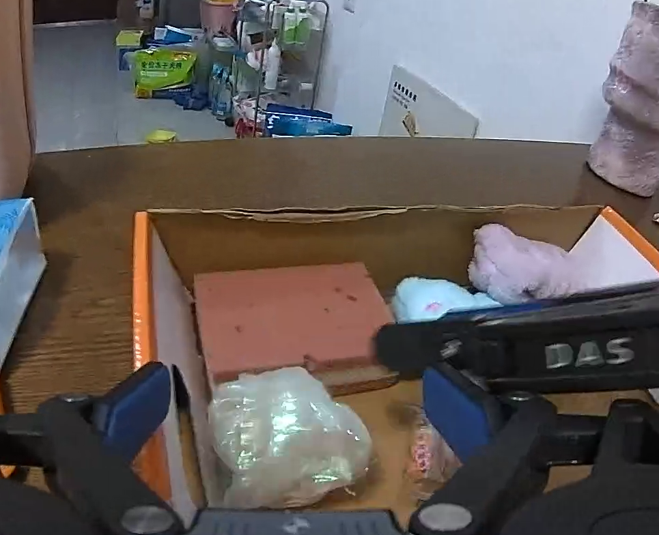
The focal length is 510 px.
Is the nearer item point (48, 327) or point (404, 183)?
point (48, 327)

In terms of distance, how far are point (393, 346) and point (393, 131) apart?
1.411 m

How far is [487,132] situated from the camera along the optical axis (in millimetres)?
1155

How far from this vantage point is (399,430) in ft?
0.816

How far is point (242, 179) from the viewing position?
0.425 meters

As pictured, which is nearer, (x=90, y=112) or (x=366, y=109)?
(x=366, y=109)

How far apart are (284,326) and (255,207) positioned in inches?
6.54

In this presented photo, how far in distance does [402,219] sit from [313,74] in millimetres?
1823

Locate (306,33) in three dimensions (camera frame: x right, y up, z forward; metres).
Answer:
(-0.078, 0.864, 1.746)

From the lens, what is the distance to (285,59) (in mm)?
1901

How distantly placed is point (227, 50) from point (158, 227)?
7.213ft

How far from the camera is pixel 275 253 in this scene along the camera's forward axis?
27.8 cm

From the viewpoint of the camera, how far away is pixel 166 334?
203 mm

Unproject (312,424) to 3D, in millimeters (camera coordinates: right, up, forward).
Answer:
(-6, -57, 178)

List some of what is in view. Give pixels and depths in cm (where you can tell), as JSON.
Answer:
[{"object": "pink sponge block", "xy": [295, 317], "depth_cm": 25.6}, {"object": "crumpled clear plastic bag", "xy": [287, 430]}, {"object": "orange cardboard box", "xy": [142, 310], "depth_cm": 18.7}]

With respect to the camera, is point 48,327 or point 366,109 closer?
point 48,327

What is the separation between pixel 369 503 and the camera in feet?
0.697

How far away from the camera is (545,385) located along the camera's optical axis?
122mm
